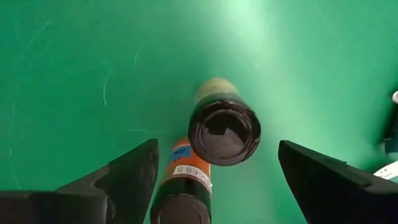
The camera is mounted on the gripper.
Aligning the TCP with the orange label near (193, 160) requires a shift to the left.
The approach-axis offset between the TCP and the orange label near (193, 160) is 5.0 centimeters.
